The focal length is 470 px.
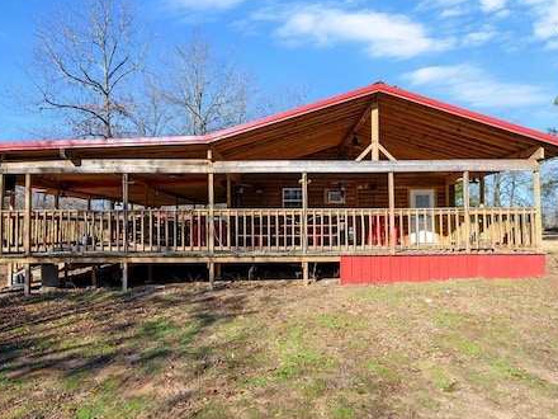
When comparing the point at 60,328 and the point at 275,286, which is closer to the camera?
the point at 60,328

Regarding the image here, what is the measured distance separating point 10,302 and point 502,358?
376 inches

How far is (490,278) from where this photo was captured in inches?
411

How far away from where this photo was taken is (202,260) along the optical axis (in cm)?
1060

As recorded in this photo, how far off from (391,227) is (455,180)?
20.2ft

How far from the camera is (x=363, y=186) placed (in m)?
15.7

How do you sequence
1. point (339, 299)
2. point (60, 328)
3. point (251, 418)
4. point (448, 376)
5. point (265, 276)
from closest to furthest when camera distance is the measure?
point (251, 418) < point (448, 376) < point (60, 328) < point (339, 299) < point (265, 276)

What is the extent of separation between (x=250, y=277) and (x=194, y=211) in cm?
230

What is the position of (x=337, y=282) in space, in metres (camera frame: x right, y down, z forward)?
(1.41, 1.74, 11.06)

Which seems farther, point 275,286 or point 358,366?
point 275,286

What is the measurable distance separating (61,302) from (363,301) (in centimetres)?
620

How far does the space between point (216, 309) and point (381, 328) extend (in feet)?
10.4

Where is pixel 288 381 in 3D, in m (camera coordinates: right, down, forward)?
(0.10, 1.82, 4.93)

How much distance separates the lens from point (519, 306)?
7.96m

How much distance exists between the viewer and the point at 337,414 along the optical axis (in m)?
4.11

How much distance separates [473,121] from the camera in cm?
1055

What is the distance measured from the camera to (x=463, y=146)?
43.1 feet

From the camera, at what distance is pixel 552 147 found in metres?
10.6

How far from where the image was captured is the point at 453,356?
221 inches

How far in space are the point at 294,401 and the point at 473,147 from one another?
10.7 metres

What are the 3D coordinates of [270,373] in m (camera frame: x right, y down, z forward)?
(-0.09, 1.83, 5.19)

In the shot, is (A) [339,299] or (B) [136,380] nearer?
(B) [136,380]

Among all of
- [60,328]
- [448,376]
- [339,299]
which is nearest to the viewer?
[448,376]
